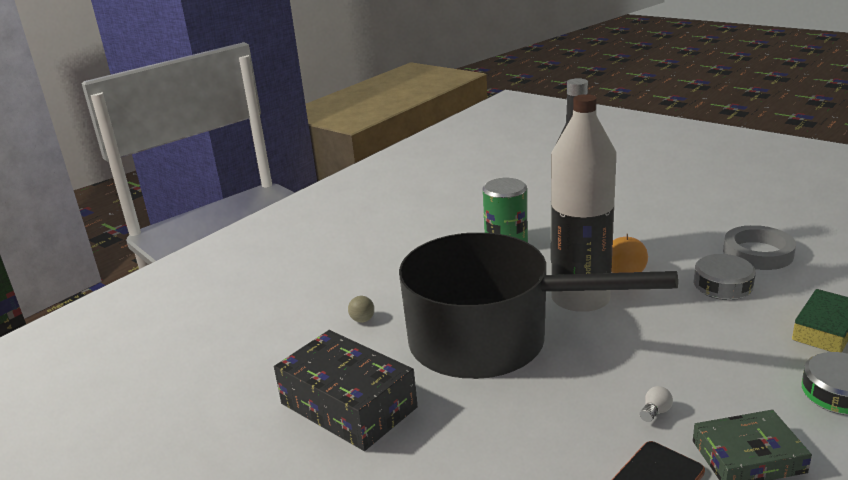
**Question:** the depth at the can at pixel (506,207)?
**Answer:** Roughly 128.0cm

**Question:** Depth reading at the box at pixel (751,447)?
**Answer:** Roughly 84.8cm

**Question:** Work out how far the ball at pixel (361,309) is from the camera's viewpoint.
**Answer:** Roughly 114.7cm

**Question:** Check whether the distance from the camera to the surface at (599,201) is below 200cm. Write 1 for yes and 0 for no.
**Answer:** 1

**Question:** Compare the surface at (546,212) with the surface at (317,439): which one is closer to the camera?
**Answer:** The surface at (317,439)

**Question:** Tell me: the surface at (721,420) or the surface at (36,80), which is nearer the camera?
**Answer:** The surface at (721,420)

**Question:** closer to camera: the surface at (614,277) or the surface at (493,279)?
**Answer:** The surface at (614,277)

